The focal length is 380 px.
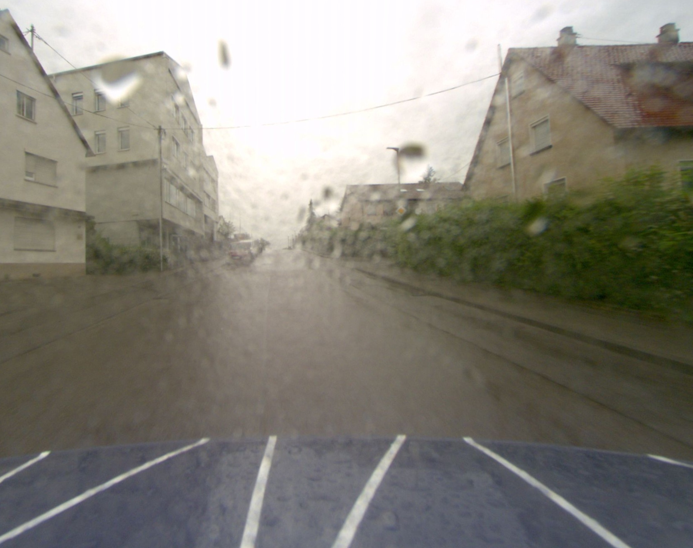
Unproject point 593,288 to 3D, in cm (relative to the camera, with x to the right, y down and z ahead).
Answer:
(457, 24, 846)

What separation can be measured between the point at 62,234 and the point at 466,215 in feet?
59.6

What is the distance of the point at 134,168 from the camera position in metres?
23.8

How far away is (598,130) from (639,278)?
8621mm

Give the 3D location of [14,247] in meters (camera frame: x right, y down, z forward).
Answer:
(-14.45, -1.10, 14.03)

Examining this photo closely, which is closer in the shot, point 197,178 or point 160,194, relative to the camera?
point 160,194

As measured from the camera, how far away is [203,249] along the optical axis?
102 ft

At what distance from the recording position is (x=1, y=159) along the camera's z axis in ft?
43.4

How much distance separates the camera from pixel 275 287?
13.7 metres

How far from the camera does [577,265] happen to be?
8.67m

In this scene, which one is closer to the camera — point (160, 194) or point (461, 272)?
point (461, 272)

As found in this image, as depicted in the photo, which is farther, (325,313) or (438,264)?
(438,264)

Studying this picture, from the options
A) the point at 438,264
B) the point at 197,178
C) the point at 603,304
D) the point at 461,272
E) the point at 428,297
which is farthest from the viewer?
the point at 197,178

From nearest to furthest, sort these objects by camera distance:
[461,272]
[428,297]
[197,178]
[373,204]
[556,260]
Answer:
[556,260]
[428,297]
[461,272]
[197,178]
[373,204]

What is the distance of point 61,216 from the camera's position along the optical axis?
1631 cm

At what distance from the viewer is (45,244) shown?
15.6 metres

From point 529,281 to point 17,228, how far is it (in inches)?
757

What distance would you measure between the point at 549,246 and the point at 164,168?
22.8 m

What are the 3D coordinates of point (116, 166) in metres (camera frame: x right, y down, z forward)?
(-16.24, -7.51, 23.69)

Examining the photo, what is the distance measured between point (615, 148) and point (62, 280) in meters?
22.0

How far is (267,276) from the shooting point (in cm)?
1807

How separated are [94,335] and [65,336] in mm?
521

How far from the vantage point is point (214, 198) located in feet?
188
